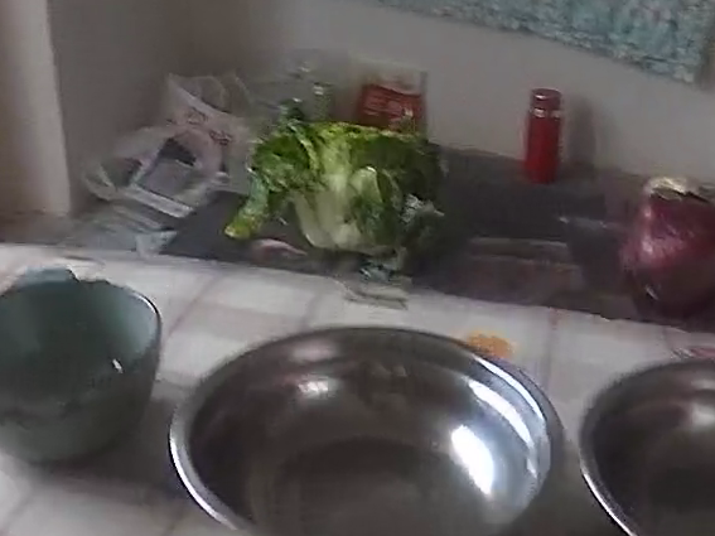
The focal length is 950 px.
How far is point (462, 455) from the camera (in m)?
0.420
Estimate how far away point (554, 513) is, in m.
0.413
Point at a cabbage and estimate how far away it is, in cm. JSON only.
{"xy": [357, 184], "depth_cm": 70.7}
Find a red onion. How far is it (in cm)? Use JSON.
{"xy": [680, 252], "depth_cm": 62.2}
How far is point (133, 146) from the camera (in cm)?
197.0
